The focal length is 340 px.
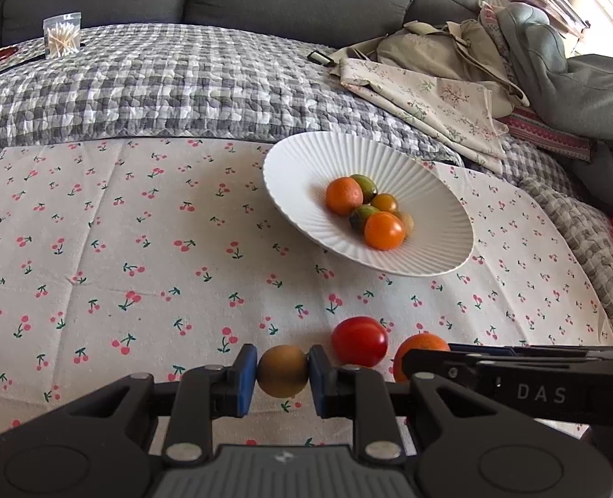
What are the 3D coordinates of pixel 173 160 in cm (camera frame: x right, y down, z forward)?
(-14.3, -9.9, 34.2)

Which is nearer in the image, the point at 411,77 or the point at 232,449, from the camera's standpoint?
the point at 232,449

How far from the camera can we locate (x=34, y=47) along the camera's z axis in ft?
1.618

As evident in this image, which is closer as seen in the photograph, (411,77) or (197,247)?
(197,247)

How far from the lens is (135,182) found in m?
0.305

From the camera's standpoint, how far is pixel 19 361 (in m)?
0.156

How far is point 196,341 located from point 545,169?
2.324 feet

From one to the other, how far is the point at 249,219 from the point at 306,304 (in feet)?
0.324

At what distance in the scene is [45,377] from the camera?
15.7 cm

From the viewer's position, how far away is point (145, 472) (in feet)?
0.152

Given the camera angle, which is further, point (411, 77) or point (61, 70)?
point (411, 77)

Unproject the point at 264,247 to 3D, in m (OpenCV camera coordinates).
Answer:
(-0.035, -0.001, 0.280)

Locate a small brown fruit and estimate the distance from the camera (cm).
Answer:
[282, 371], 13.3 cm

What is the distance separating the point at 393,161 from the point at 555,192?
34.5 cm

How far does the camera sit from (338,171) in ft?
1.188

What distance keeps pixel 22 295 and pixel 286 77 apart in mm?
422

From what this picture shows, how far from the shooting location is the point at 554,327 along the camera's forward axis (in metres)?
0.303

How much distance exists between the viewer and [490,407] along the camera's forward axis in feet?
0.229
